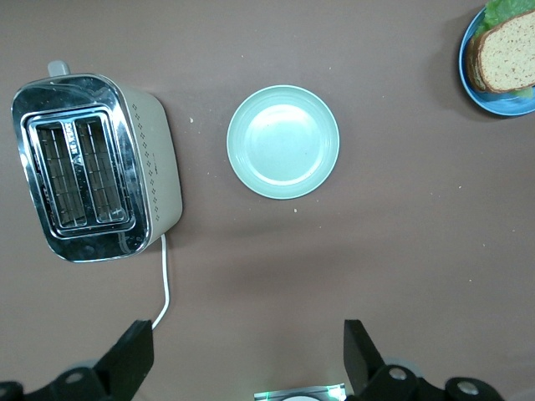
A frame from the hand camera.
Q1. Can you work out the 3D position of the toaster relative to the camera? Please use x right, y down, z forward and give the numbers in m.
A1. [-0.237, -0.060, 0.447]

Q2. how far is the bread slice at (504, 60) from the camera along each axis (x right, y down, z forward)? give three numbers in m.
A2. [0.375, -0.230, 0.514]

